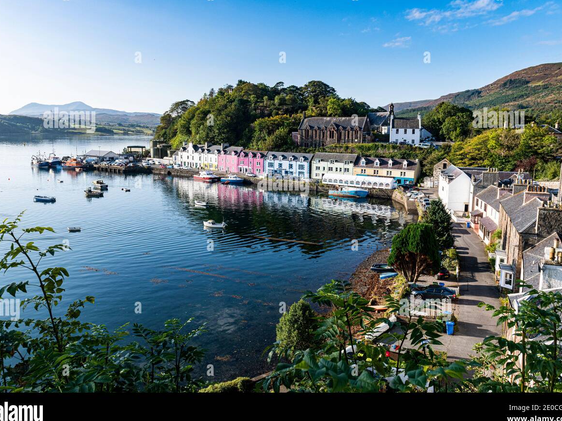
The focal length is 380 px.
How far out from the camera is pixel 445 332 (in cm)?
1791

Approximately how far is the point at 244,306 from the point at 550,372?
2201 centimetres

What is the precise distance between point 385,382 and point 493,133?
69.1 metres

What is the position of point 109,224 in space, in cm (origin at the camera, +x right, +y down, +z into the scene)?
(-2045, 172, 4583)

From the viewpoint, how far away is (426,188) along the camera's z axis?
2562 inches

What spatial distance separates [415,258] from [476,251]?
31.1 feet

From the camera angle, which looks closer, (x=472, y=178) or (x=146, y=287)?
(x=146, y=287)

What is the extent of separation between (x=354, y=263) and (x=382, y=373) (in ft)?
99.6

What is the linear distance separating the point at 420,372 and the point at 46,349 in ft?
12.8

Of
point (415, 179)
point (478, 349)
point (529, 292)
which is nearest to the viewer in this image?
point (529, 292)

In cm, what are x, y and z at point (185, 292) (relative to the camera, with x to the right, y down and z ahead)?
(-657, 564, 2636)

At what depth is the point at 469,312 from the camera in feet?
65.9

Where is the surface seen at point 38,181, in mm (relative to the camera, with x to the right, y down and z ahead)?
(-49017, -5838, 77578)

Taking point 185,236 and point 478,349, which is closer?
point 478,349

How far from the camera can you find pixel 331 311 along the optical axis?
24.5m

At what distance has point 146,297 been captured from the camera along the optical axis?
25.6m

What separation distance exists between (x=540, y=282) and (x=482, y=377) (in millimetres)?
14448

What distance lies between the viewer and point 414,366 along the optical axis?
10.9 ft

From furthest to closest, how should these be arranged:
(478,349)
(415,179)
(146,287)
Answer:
(415,179) > (146,287) > (478,349)

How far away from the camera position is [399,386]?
2.55 metres

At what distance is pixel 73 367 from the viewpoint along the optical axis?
400 cm

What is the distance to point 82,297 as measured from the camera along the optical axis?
26014 millimetres

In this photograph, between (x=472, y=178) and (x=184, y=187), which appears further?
(x=184, y=187)
